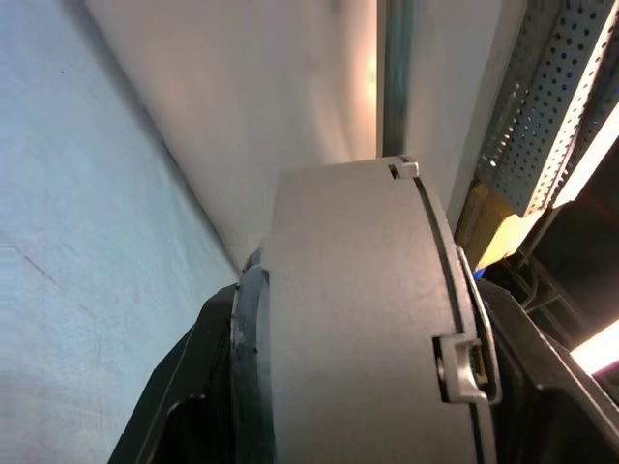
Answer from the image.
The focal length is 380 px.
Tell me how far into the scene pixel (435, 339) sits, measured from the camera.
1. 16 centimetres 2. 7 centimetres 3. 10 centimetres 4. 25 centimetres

2

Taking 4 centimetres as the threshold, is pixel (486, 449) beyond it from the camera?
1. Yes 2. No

1

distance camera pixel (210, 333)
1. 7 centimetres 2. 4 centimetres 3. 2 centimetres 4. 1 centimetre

1

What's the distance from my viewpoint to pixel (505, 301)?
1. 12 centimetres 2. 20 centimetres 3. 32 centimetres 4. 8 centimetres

4

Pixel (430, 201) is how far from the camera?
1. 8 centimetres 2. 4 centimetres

1

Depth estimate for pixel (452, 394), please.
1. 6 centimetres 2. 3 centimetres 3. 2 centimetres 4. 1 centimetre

1

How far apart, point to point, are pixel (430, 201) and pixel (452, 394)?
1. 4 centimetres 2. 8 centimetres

1

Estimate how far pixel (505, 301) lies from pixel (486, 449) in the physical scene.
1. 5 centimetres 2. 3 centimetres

2

